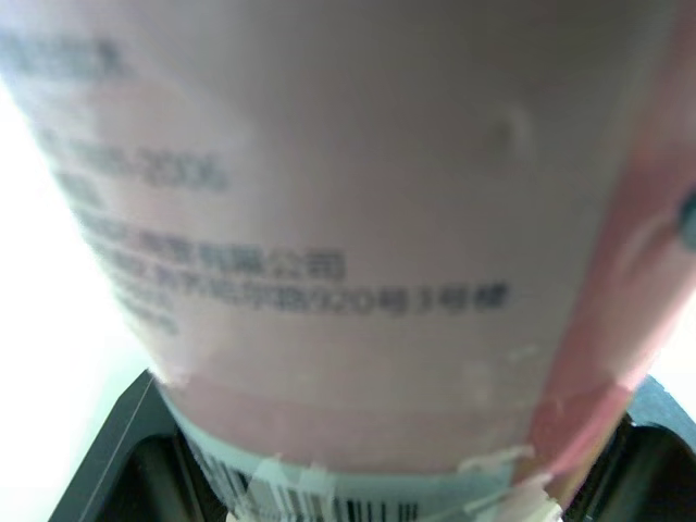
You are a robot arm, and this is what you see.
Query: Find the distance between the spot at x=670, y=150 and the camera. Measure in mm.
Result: Depth: 45 millimetres.
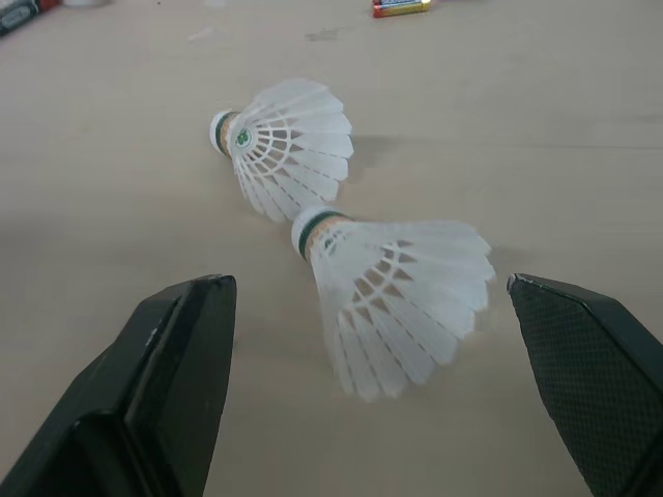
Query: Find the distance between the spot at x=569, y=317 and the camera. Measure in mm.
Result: Depth: 77 millimetres.
